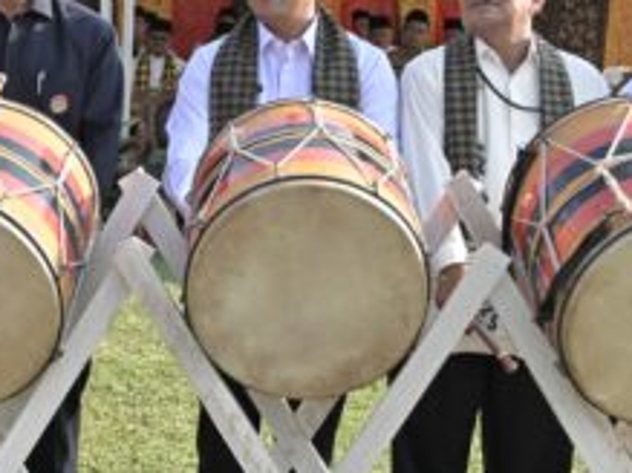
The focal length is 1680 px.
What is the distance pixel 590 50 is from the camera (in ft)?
45.5

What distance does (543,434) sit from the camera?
13.5ft

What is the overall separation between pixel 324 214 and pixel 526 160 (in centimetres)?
54

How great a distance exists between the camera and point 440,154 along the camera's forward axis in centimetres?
405

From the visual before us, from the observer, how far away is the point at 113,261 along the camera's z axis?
3083 mm

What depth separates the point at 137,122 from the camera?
1183cm

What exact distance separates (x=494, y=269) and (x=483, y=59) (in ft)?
3.73

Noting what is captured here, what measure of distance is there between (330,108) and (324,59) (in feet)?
2.31

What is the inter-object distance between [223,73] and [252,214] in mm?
1187

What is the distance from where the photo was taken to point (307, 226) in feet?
9.94

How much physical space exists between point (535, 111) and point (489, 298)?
1031 mm

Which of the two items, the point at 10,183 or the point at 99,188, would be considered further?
the point at 99,188

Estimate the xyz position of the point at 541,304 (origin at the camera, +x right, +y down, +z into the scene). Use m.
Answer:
(0.40, 0.12, 3.13)

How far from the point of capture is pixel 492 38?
404cm

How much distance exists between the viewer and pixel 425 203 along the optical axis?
3.99 metres

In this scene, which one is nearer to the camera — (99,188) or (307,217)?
(307,217)

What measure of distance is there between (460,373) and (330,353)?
1.06 metres

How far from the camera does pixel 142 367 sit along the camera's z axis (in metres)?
6.96

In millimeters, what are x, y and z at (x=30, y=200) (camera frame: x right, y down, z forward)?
(-533, -68, 3119)

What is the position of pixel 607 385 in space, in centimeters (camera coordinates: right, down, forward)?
(50, 26, 303)
